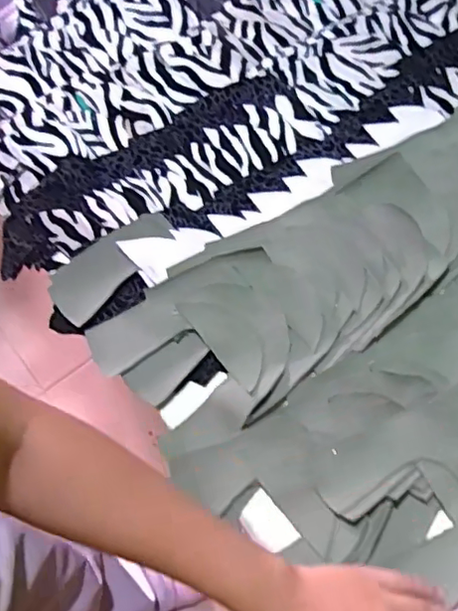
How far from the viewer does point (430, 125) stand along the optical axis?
607 mm

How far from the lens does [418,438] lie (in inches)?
18.29

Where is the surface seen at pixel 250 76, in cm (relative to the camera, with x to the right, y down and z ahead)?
(2.6, -23.7, 65.3)

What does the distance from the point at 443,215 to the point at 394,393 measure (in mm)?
188

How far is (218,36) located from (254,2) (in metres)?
0.063

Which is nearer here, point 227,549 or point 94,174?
point 227,549

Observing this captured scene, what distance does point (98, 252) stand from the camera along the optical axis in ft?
1.874

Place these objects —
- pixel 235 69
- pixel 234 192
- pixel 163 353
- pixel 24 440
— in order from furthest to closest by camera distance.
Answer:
pixel 235 69 → pixel 234 192 → pixel 163 353 → pixel 24 440

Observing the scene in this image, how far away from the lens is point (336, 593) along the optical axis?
1.200 ft

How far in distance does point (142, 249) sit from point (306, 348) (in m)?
0.178

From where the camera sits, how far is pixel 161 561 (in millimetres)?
349

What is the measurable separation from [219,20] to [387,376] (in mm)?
435

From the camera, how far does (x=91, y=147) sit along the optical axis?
0.633 m

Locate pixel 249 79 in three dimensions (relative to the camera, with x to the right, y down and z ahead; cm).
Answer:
(2.5, -23.2, 65.0)

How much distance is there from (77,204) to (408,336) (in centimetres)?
33.8

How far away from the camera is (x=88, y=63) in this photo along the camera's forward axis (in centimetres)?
68.3

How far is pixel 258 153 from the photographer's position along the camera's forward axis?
24.33 inches

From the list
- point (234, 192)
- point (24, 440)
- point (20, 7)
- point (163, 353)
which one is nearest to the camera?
point (24, 440)

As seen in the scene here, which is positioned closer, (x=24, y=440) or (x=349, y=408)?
(x=24, y=440)

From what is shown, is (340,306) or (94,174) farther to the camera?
(94,174)

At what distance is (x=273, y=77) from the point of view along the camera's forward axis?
64.9cm

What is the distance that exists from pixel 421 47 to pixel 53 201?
0.418 meters

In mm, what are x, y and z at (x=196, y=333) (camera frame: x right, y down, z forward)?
(-29, 27, 537)
